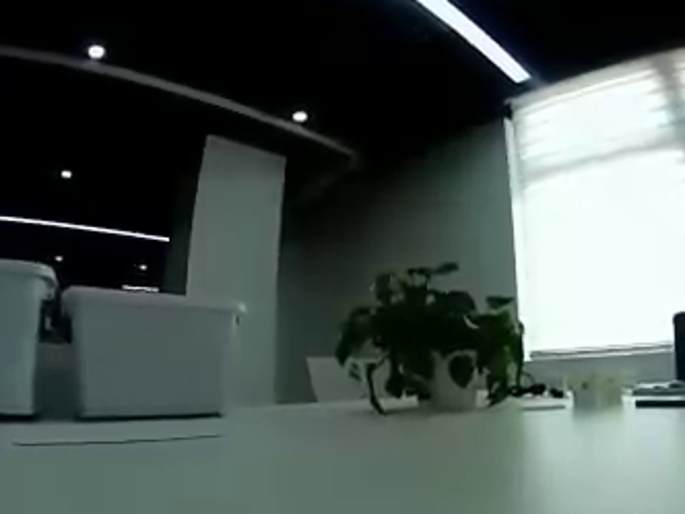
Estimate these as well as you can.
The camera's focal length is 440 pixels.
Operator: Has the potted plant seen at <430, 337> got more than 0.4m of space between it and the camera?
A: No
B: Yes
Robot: B: Yes
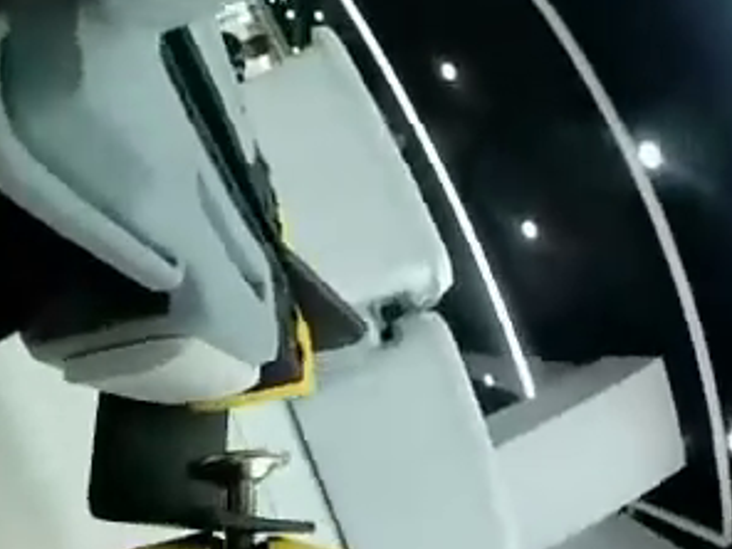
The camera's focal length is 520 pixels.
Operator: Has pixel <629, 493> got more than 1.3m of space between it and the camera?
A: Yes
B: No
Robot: A: Yes
